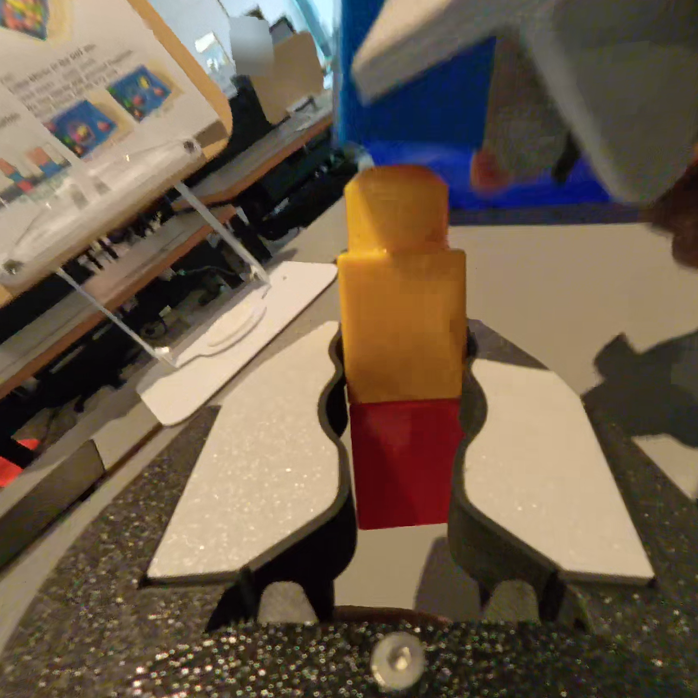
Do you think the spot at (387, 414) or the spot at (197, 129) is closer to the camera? The spot at (387, 414)
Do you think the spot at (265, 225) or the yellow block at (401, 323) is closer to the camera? The yellow block at (401, 323)
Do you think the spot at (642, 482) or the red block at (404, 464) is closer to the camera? The spot at (642, 482)
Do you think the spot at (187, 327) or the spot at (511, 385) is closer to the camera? The spot at (511, 385)
